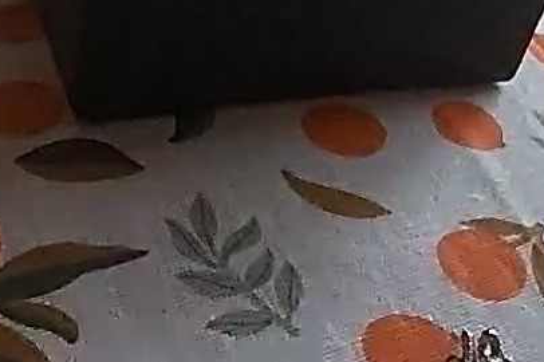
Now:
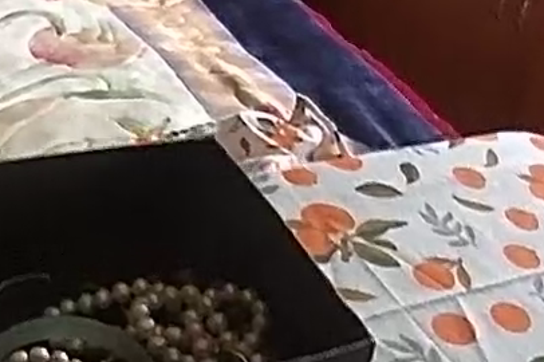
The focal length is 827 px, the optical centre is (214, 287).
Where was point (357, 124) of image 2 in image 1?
out of view
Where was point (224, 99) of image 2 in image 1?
out of view
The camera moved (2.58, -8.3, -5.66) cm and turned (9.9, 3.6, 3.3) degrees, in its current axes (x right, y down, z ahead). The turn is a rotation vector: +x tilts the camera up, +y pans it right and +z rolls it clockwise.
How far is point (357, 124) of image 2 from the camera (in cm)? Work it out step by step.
Match in image 1: out of view, so can't triangulate
Depth by eye ~ 107.4 cm
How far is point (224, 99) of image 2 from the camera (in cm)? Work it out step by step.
Match in image 1: out of view, so can't triangulate
Depth by eye ~ 106.8 cm
